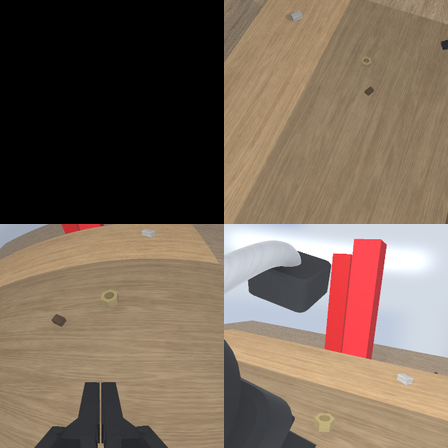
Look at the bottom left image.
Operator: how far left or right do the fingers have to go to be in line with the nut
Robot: right: 23 millimeters
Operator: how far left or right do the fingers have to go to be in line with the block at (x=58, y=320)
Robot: left: 101 millimeters
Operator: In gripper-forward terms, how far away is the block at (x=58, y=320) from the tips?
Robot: 281 millimeters
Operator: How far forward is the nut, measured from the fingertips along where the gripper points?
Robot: 316 millimeters
